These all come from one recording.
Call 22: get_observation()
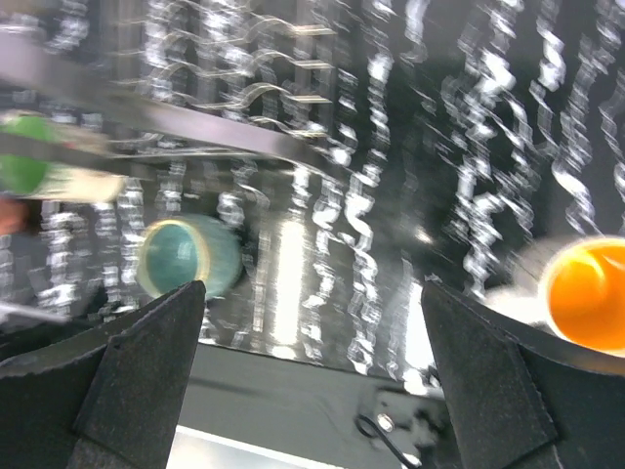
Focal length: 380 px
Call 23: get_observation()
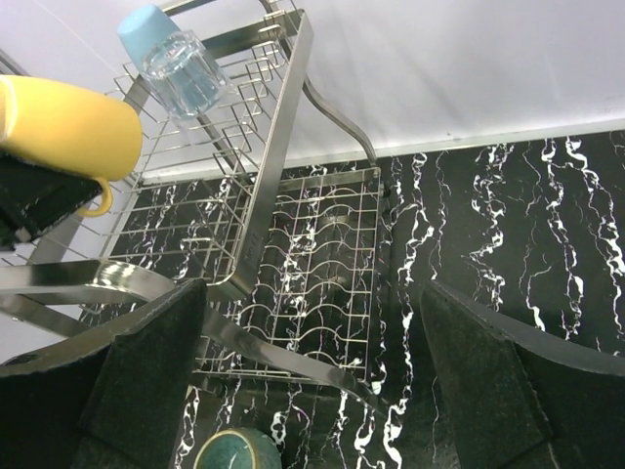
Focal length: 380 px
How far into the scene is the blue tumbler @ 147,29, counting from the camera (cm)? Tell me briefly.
About 40.4 cm from the camera.
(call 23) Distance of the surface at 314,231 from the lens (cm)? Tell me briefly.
About 73.9 cm.
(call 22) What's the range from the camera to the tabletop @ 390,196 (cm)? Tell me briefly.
Approximately 44.1 cm.
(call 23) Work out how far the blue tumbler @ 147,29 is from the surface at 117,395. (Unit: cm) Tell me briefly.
approx 43.3 cm
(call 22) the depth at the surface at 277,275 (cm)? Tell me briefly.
Roughly 48.4 cm.
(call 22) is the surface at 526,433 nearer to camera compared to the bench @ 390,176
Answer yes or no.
yes
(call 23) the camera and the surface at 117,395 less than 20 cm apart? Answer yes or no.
yes
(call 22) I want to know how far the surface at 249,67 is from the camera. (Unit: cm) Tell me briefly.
It's 49.3 cm away.
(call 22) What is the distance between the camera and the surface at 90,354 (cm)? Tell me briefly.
Somewhere near 7.8 cm.
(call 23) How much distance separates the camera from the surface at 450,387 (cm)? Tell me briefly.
It's 11.6 cm away.
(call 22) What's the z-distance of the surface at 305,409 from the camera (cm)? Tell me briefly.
About 47.1 cm.
